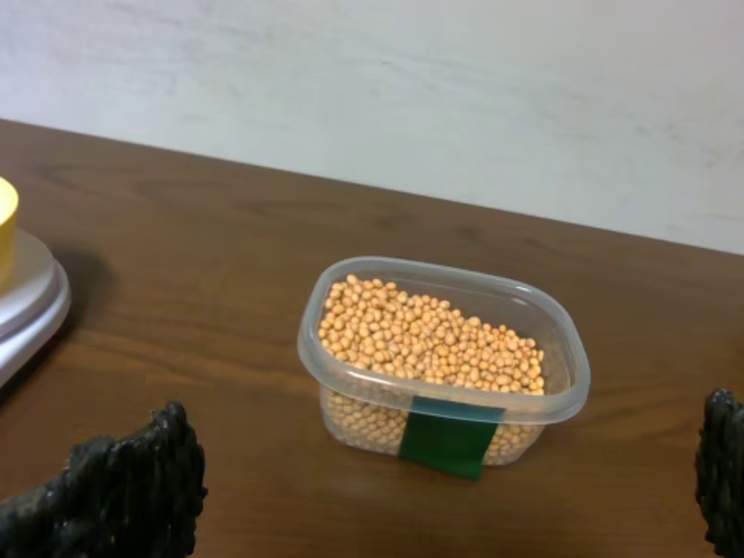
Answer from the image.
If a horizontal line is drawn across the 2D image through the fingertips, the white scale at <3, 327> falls above it.
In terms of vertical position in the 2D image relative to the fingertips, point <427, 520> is further down.
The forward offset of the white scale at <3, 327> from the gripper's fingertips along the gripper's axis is 0.157 m.
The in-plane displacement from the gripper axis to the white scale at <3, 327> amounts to 0.233 m to the left and 0.064 m down.
